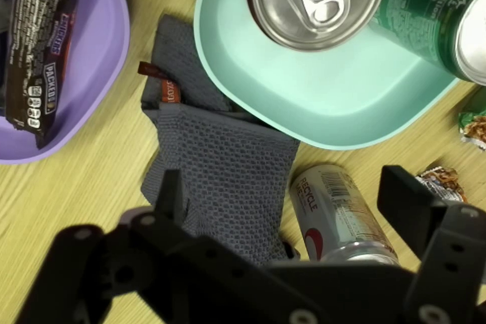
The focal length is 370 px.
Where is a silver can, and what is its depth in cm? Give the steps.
Position in the image: (334, 210)
Opposite edges: (305, 243), (368, 208)
Apparent size = sqrt((368 - 305)^2 + (243 - 208)^2) = 72 px
True size ≈ 5.3 cm
Distance = focal length * true size / apparent size = 370 * 5.3 / 72 = 27.2 cm
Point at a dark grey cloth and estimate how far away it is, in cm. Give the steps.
Position in the image: (233, 175)
Opposite edges: (157, 136), (299, 143)
Apparent size = sqrt((299 - 157)^2 + (143 - 136)^2) = 142 px
True size ≈ 11.0 cm
Distance = focal length * true size / apparent size = 370 * 11.0 / 142 = 28.7 cm
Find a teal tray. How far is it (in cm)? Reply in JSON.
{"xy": [339, 110], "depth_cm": 29.7}
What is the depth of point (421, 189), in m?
0.131
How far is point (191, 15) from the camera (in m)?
0.259
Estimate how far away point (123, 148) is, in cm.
31.2
